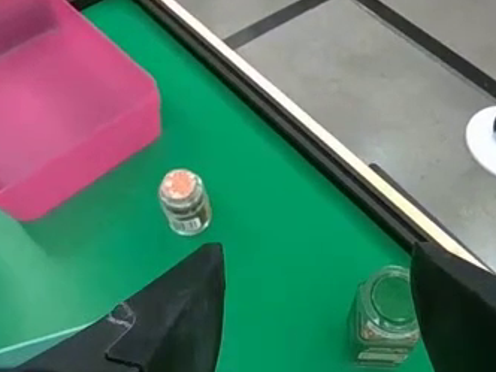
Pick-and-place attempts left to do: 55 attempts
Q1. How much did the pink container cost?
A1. I can't tell its price from the photo.

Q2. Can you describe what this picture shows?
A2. A robot's or hand-held gripper's dark fingers are over a green surface holding two small glass jars and a pink plastic container, with a grey floor beyond.

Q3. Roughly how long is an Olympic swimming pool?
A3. An Olympic swimming pool is 50 metres long.

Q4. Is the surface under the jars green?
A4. Yes, the surface is green.

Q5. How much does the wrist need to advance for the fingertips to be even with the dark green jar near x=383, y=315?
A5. roughly 16.4 cm

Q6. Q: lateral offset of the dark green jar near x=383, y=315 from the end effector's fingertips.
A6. 5.4 cm right

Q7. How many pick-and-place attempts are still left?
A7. 55 attempts

